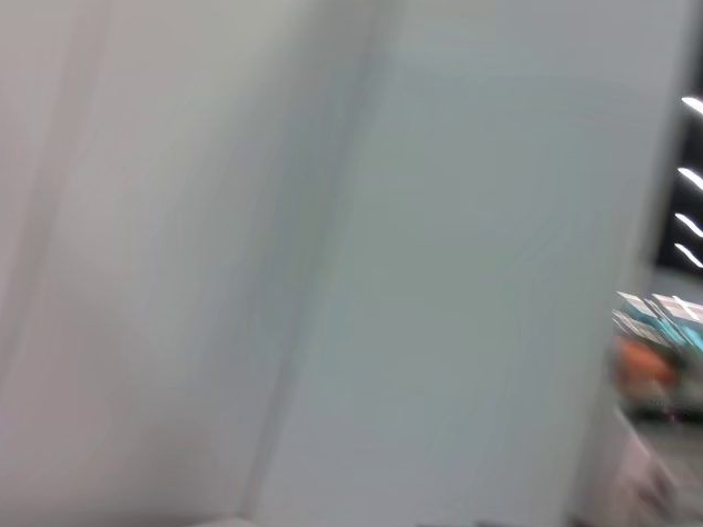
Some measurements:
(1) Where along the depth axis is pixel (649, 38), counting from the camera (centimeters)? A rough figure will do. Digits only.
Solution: 75
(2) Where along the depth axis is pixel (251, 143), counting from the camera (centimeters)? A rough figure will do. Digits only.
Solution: 71
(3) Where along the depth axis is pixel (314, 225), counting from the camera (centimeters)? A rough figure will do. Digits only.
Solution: 82
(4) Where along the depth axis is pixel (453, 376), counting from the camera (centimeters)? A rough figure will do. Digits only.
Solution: 82
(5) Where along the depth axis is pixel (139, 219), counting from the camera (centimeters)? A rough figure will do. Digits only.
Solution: 61
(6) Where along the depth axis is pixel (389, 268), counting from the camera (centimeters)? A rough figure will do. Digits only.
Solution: 82
